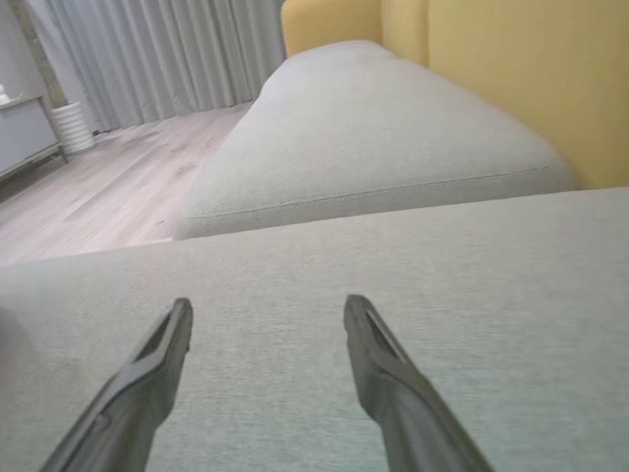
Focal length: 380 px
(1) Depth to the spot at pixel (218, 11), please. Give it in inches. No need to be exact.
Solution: It's 127in away.
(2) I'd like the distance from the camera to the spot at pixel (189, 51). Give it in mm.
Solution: Somewhere near 3363mm.
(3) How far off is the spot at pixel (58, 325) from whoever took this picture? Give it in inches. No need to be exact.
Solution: Maybe 10in.
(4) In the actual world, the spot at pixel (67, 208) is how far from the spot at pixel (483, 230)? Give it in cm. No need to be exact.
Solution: Somewhere around 199cm.
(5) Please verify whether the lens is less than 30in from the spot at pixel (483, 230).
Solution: yes
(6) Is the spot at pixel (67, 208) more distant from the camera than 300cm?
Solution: no
